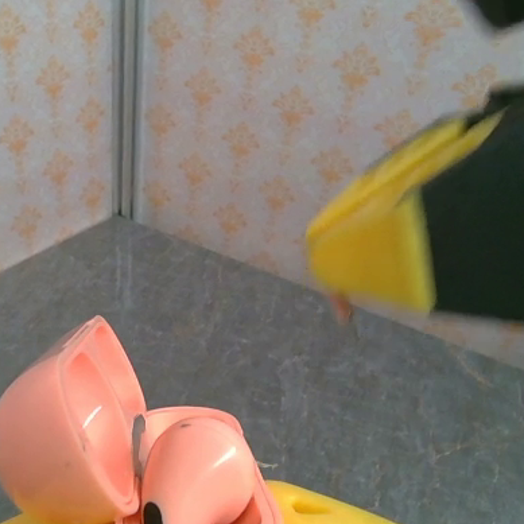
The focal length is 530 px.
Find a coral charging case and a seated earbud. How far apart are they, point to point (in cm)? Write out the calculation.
Coral charging case: at (61, 420), depth ≈ 5.6 cm
Seated earbud: at (200, 480), depth ≈ 6.4 cm
Difference across the image ≈ 1.7 cm
Depth difference = 6.4 − 5.6 = 0.8 cm
Total distance = √(difference across the image² + depth difference²) = √(1.7² + 0.8²) = 1.9 cm
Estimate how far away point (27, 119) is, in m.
0.695
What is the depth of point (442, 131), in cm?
17.5
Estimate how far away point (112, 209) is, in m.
0.912
